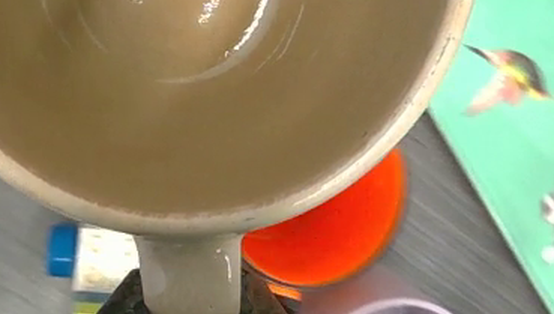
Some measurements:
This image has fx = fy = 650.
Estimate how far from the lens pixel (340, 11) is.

12.4 centimetres.

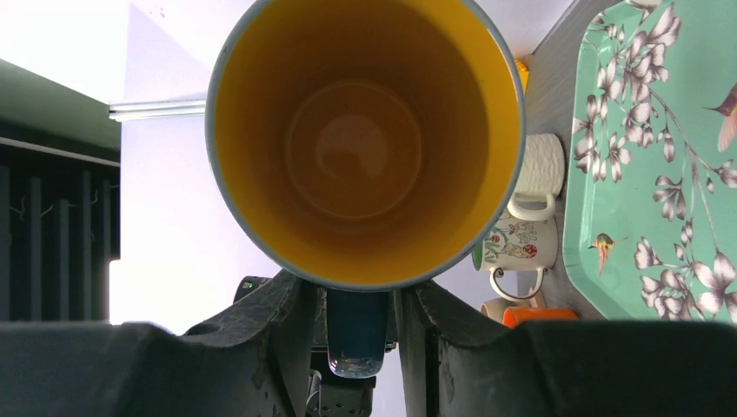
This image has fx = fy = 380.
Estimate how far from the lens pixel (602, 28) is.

39.5 centimetres.

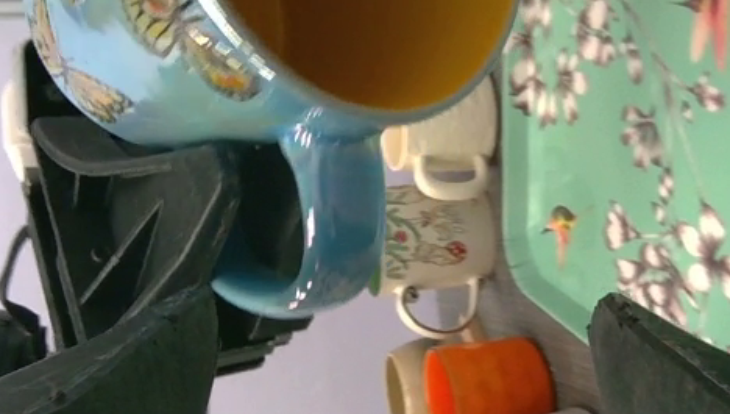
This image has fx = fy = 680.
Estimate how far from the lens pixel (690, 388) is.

9.0 centimetres.

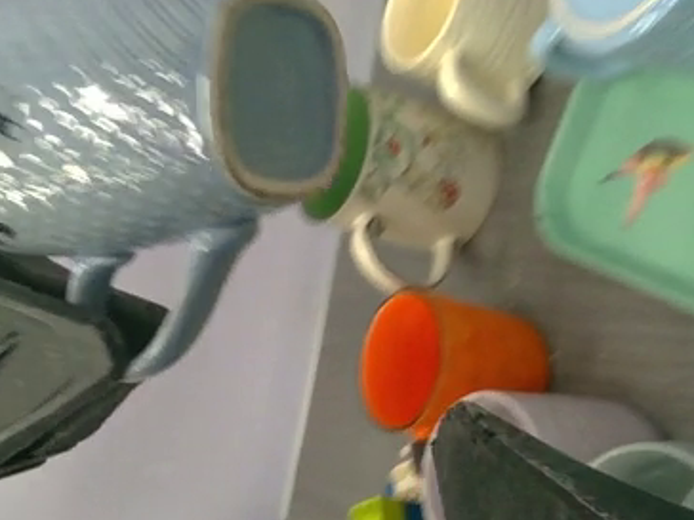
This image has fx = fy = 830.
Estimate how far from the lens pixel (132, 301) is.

21.1 centimetres.

